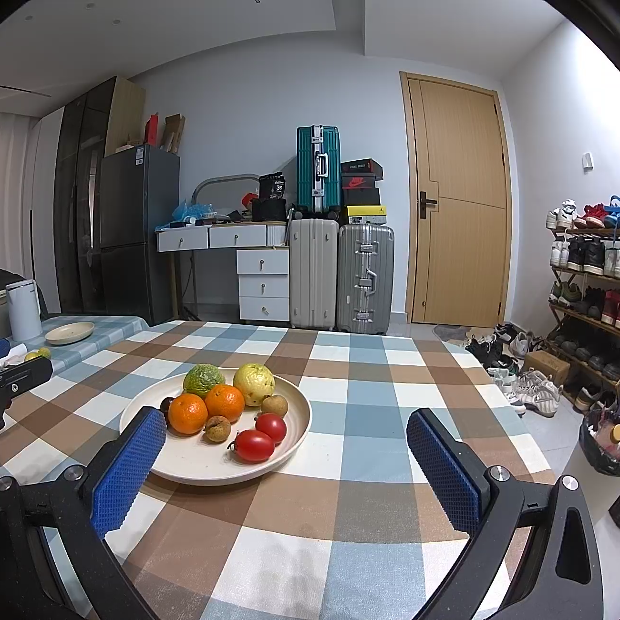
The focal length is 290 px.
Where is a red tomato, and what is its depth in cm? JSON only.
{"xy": [271, 425], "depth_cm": 26.0}
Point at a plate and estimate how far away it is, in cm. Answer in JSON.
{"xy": [72, 332], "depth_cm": 84.5}
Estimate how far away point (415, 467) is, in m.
0.233
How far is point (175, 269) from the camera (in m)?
2.392
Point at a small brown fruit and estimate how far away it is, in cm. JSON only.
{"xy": [218, 427], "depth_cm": 26.0}
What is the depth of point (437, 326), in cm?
221.5
